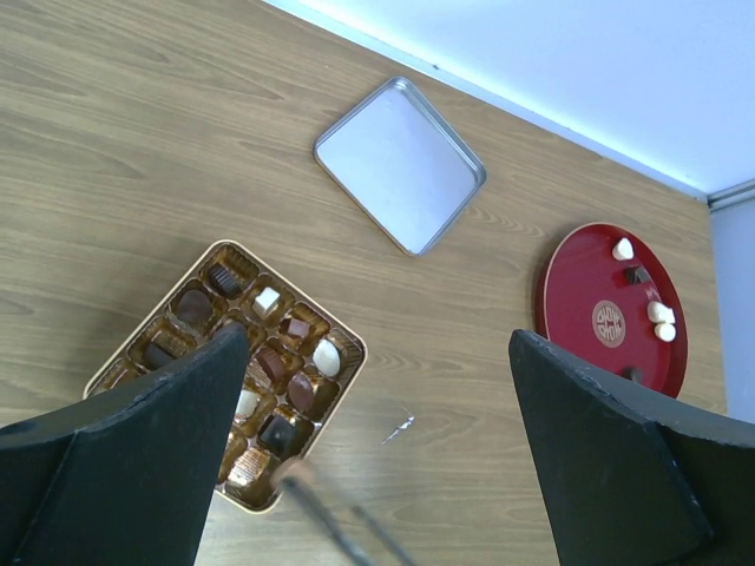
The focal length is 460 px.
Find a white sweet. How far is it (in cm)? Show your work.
Position in the image: (326, 359)
Opposite edges: (326, 340), (326, 375)
Span in the image = 375 - 340 = 35 px
Real span ≈ 3.5 cm
Depth = focal length · real span / span in the image = 460 · 3.5 / 35 = 46.0 cm
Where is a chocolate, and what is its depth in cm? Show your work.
Position in the image: (195, 305)
Opposite edges: (181, 295), (205, 320)
Span in the image = √((205 - 181)² + (320 - 295)²) = 35 px
Real span ≈ 3.0 cm
Depth = focal length · real span / span in the image = 460 · 3.0 / 35 = 39.4 cm
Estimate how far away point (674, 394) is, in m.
0.69
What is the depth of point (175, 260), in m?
0.45
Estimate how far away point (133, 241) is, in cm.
43.6
